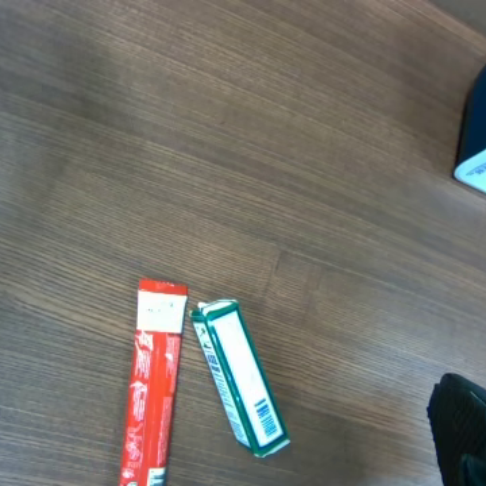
what length is the green box at pixel column 258, row 425 0.099 m.
Give your best guess for how wide the green box at pixel column 258, row 425 is. 0.031 m.
Distance from the red packet at pixel column 162, row 296 to the green box at pixel column 258, row 425? 0.100 m.
